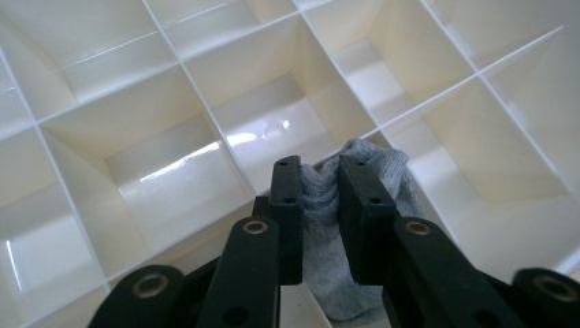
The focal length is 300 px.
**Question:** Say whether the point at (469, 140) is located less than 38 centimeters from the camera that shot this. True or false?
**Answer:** true

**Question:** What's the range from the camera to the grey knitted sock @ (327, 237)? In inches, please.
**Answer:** About 3.5 inches.

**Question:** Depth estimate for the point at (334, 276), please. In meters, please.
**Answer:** 0.088 meters or so.

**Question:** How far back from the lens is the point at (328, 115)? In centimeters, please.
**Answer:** Looks like 15.7 centimeters.

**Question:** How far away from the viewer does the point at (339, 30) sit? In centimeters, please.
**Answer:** 16.4 centimeters or so.

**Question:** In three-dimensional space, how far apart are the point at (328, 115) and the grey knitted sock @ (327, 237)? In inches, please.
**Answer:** It's about 3.3 inches.

